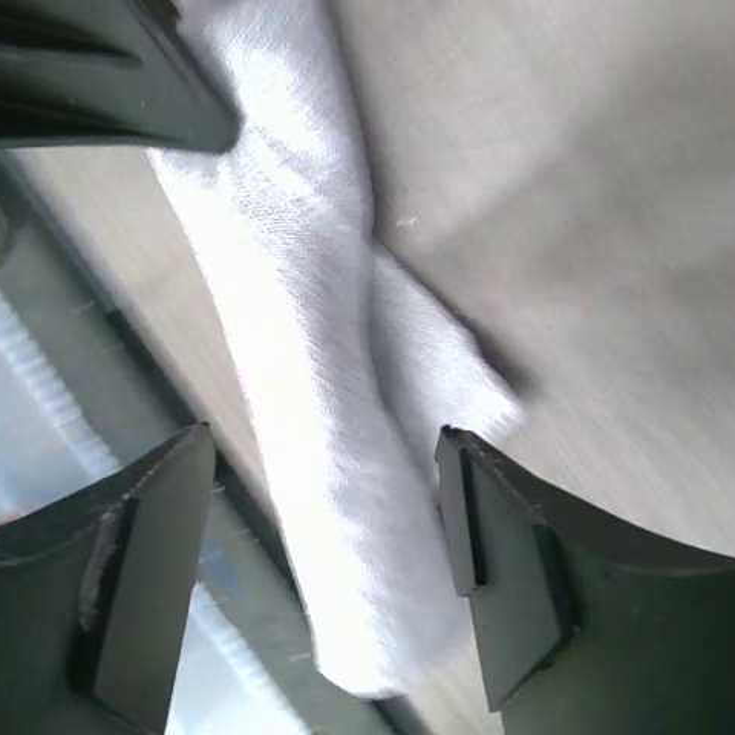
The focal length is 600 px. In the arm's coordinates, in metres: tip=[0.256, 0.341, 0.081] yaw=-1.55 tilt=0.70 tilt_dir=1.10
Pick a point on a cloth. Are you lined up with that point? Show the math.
Cloth: at (354, 363)
Going straight down, the gripper lands at: (452, 333)
Offset right in the picture ≈ -0.023 m
Offset up in the picture ≈ -0.009 m
Picture right, in the arm's axes = (cos(yaw), sin(yaw)) = (cos(-1.55), sin(-1.55)) = (0.021, -1.000)
Picture up, in the arm's axes = (-sin(yaw), cos(yaw)) = (1.000, 0.021)
Move = offset right × picture right + offset up × picture up = -0.023 × (0.021, -1.000) + (-0.009) × (1.000, 0.021) = (-0.009, 0.023) m
New position = tip + move = (0.256, 0.341) + (-0.009, 0.023) = (0.247, 0.364) m
Distance to move = √((-0.009)² + 0.023²) = 0.025 m
Lined up (within 0.02 m)? 0.025 ≥ 0.02, so no
